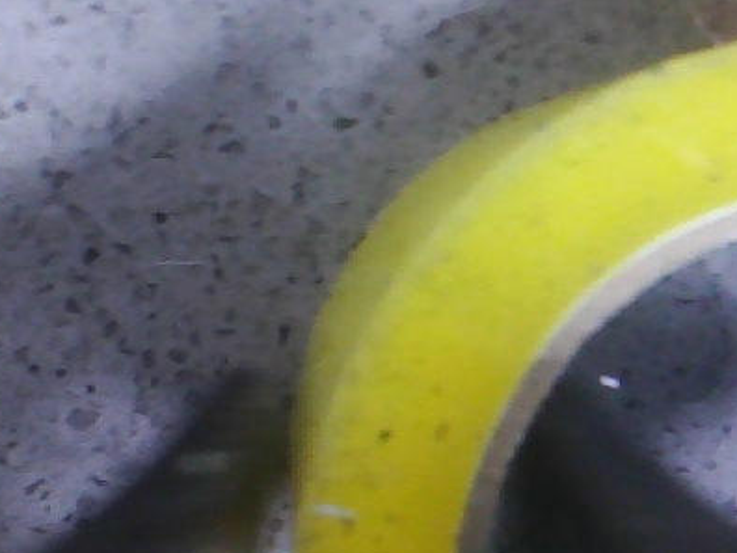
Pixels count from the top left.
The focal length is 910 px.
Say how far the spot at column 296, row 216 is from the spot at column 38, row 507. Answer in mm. approximately 51 millimetres
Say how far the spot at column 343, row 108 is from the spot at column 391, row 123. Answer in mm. approximately 7 millimetres
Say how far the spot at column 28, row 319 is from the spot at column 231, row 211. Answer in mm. approximately 30 millimetres
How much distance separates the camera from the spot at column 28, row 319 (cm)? approximately 12 centimetres
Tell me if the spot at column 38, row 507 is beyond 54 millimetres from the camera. yes
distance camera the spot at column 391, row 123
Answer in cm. approximately 12 centimetres
